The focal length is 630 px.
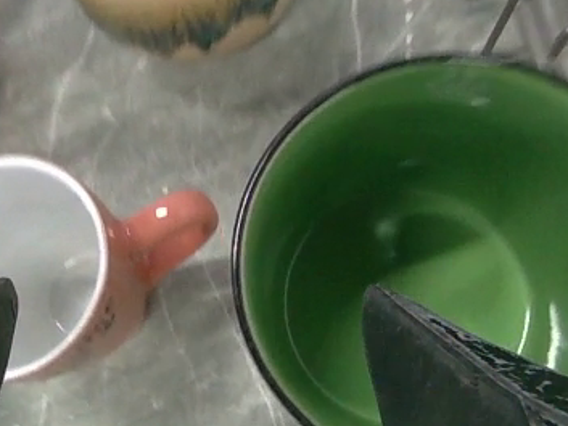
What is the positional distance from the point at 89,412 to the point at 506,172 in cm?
18.2

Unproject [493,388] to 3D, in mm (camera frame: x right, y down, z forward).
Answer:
(29, 25, 92)

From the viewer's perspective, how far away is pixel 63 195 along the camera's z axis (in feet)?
0.656

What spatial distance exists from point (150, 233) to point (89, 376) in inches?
3.68

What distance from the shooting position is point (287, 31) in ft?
0.947

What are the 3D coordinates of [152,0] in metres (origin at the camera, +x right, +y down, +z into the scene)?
(-0.046, -0.074, 0.216)

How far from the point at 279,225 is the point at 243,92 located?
10.8 cm

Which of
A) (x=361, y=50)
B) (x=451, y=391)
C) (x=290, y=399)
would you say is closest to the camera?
(x=451, y=391)

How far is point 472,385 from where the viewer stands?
9.8cm

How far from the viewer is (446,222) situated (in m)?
0.254

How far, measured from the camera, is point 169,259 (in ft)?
0.752

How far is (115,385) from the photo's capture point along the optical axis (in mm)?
253

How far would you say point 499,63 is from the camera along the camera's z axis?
16.0 centimetres

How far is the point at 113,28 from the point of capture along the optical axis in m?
0.237

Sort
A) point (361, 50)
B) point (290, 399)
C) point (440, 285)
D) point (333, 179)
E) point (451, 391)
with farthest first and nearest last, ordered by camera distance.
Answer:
1. point (361, 50)
2. point (440, 285)
3. point (333, 179)
4. point (290, 399)
5. point (451, 391)

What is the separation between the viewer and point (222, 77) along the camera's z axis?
28.5 centimetres

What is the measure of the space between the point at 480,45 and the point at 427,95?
0.122 meters

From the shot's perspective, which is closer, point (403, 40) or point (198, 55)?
point (198, 55)

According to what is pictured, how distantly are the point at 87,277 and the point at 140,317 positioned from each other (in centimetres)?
3.6

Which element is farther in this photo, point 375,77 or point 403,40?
point 403,40

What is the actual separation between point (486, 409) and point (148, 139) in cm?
21.6

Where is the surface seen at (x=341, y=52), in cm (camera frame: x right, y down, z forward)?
(2.5, -7.1, 28.4)

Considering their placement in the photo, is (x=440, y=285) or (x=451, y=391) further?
(x=440, y=285)
